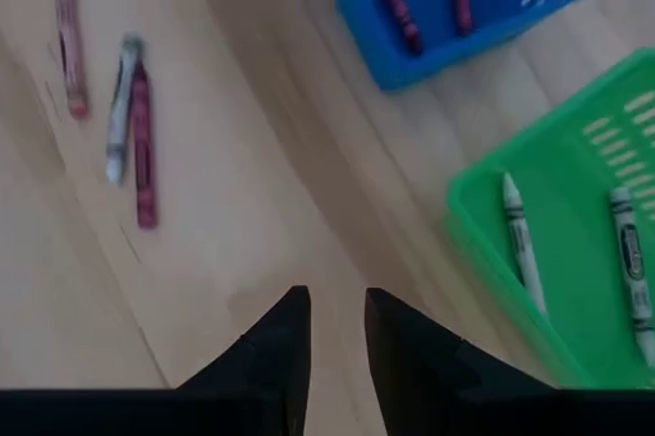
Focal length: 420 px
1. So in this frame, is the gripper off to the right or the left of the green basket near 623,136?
Left
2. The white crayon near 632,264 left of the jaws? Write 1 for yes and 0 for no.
0
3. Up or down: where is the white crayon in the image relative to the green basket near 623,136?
Down
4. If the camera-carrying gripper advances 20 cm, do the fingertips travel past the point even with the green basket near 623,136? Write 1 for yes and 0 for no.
1
